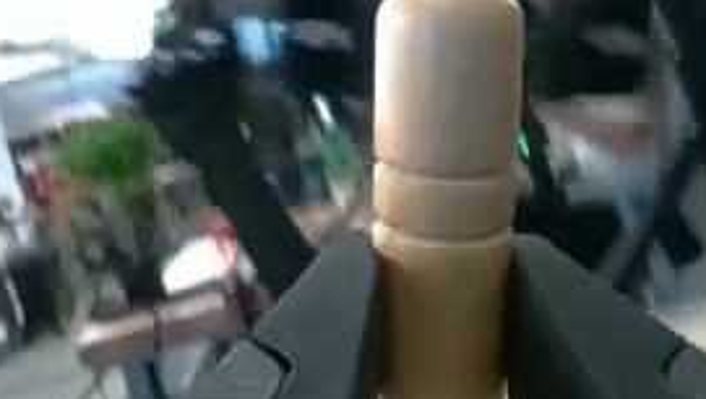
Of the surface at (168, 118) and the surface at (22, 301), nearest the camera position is the surface at (168, 118).
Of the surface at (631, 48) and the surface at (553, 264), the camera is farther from the surface at (631, 48).
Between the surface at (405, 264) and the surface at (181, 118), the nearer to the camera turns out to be the surface at (405, 264).
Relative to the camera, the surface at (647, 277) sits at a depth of 68.5 centimeters.
